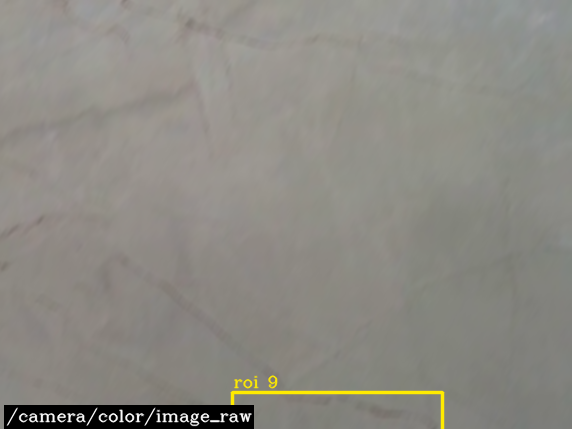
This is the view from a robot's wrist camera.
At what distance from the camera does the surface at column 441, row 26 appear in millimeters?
197

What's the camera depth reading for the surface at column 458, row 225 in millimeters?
194

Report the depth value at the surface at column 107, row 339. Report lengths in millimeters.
212

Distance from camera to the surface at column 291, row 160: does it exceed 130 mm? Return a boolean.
true

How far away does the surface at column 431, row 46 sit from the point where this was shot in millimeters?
197

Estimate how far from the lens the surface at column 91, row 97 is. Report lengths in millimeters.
217

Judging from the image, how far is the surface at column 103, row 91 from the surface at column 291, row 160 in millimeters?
59

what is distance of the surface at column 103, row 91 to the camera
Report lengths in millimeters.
216

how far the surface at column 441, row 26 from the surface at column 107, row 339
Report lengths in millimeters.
120

